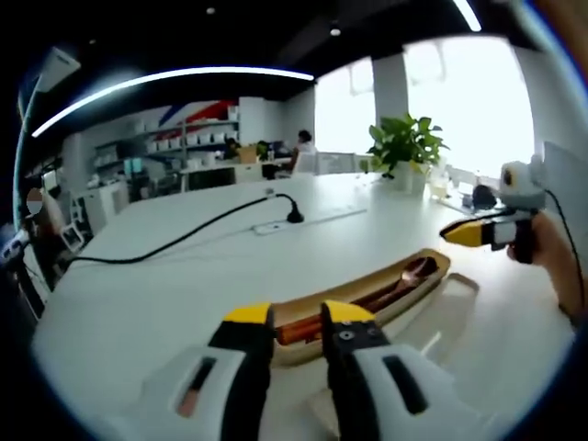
- Is the potted plant located at (403,152) further away from the camera than the white desk located at (184,276)?
A. No
B. Yes
- B.
- Is the surface at (274,277) further away from the camera than the case located at (367,299)?
A. Yes
B. No
- A.
- Is the power strip located at (308,219) further away from the camera than the surface at (458,241)?
A. No
B. Yes
- B.
- Is the surface at (346,116) further away from the camera than the surface at (408,222)?
A. No
B. Yes
- B.
